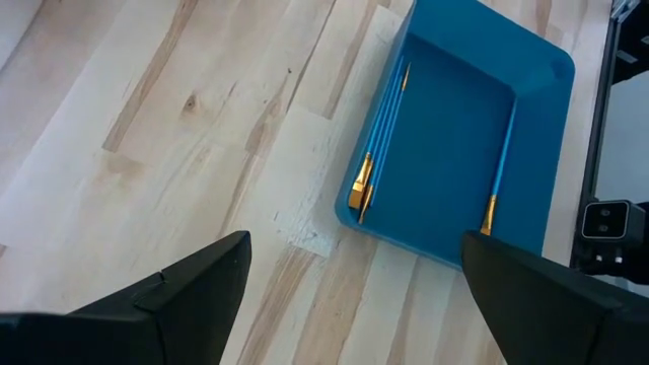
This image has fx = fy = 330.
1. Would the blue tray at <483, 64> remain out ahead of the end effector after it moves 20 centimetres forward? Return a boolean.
True
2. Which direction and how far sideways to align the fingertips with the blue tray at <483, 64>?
Right 6.8 inches
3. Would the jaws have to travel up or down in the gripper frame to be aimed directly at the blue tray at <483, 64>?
Up
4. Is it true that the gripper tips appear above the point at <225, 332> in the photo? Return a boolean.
True
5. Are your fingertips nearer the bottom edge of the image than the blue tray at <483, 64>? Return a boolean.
True
